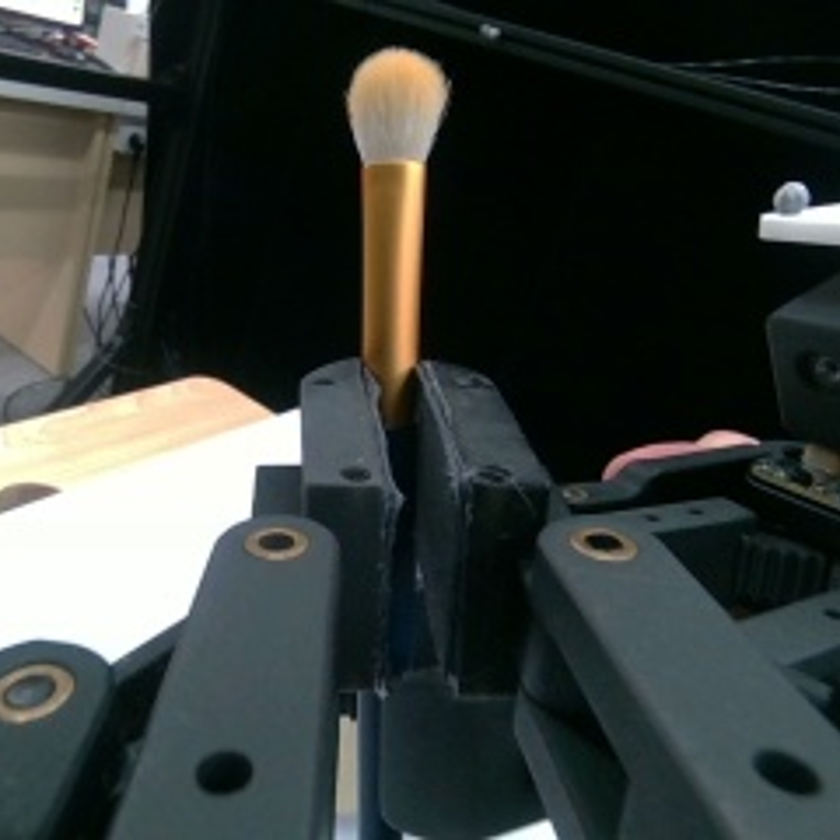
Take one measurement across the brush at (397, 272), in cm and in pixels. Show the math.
Actual span ≈ 5.5 cm
Edge pixels: (397, 50), (397, 425)
Span in the image = 425 − 50 = 375 px
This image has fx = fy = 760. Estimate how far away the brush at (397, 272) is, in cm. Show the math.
Depth = focal length × actual span ÷ span in the image = 760 × 5.5 ÷ 375 = 11.1 cm
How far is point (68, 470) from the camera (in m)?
0.496
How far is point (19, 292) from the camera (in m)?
2.000
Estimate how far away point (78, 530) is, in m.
0.416
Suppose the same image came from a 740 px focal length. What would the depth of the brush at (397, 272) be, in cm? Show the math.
Depth = focal length × actual span ÷ span in the image = 740 × 5.5 ÷ 375 = 10.9 cm
